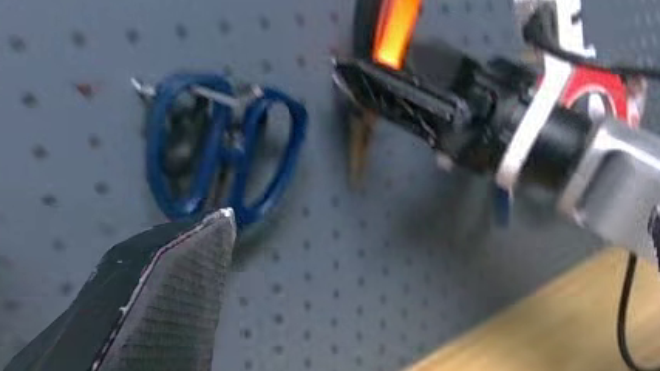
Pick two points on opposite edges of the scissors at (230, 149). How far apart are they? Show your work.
Actual size ~ 7.8 cm
Edges: (147, 141), (297, 157)
Apparent size = sqrt((297 - 147)**2 + (157 - 141)**2) = 151 px
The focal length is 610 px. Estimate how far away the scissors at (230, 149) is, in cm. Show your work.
Distance from the camera = focal length * actual size / apparent size = 610 * 7.8 / 151 = 31.5 cm
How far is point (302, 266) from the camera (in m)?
0.40
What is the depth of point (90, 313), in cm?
6.8
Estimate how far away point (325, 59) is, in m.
0.35
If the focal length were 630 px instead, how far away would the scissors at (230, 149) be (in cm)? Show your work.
Distance from the camera = focal length * actual size / apparent size = 630 * 7.8 / 151 = 32.5 cm
